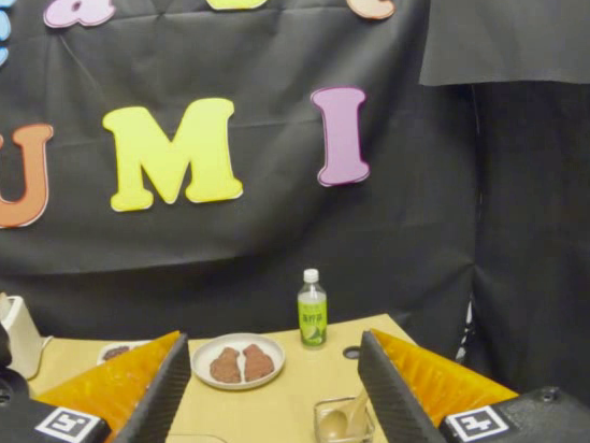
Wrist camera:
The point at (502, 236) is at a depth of 95.6 cm.
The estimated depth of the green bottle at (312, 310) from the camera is 72.4 cm.
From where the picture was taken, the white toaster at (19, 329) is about 55.5 cm away.
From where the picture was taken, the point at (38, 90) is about 69.5 cm away.
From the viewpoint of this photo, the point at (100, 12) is 70.1 cm away.
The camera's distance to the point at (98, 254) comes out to 82.4 cm.
